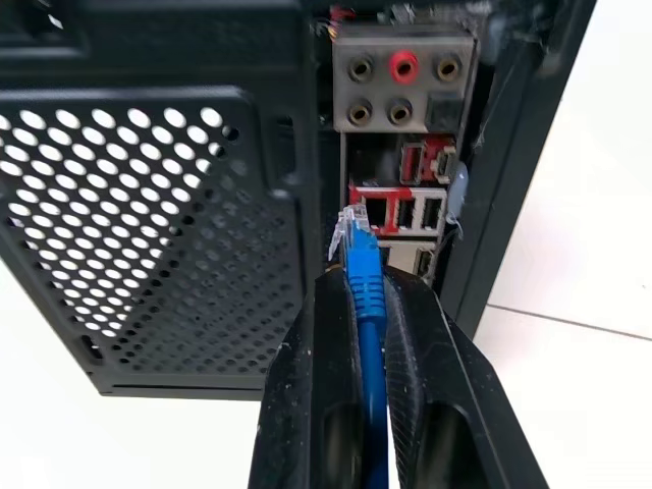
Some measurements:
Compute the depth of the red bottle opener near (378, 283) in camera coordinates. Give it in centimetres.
not in this picture
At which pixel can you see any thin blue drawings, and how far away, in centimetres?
no thin blue drawings visible
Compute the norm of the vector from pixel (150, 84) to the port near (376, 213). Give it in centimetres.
7.9
